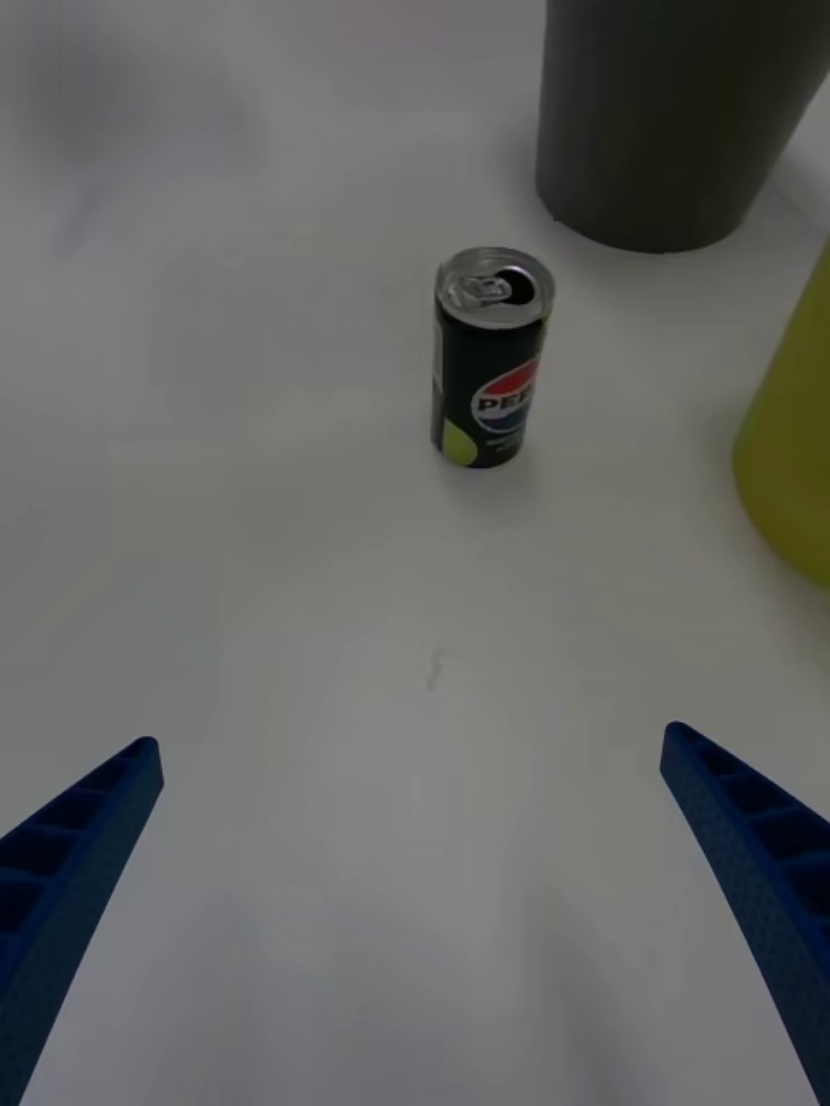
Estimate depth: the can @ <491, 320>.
28.4 cm.
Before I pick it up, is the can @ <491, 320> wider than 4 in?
Nope.
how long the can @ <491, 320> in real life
10.7 cm.
